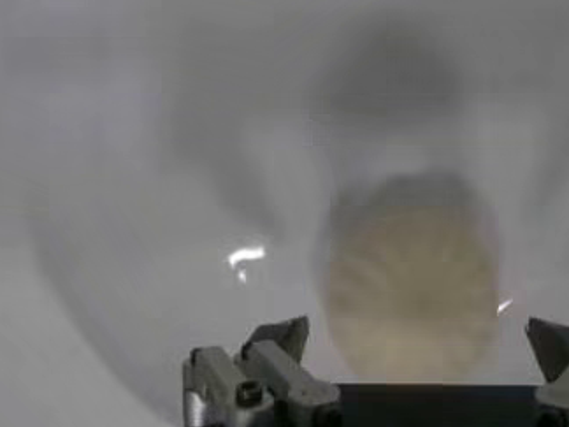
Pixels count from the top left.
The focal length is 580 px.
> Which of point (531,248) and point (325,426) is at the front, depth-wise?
Point (325,426)
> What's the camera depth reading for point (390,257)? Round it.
27 cm
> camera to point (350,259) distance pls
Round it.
27 cm
